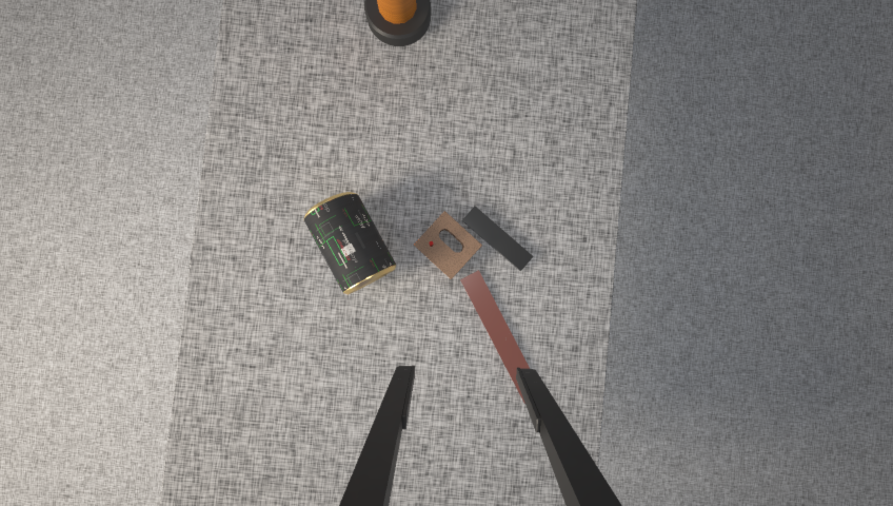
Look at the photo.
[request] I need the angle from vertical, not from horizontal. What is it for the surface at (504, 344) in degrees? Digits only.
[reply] 90
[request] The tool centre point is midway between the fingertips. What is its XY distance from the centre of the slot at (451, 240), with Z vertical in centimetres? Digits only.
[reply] 7.6
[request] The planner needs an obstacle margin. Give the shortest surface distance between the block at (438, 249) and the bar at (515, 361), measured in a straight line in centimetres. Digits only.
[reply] 1.0
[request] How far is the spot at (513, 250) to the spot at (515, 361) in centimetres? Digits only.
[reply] 15.0
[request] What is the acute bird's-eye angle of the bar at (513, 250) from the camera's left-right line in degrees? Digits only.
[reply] 41
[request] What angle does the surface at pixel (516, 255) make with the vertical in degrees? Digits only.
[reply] 90
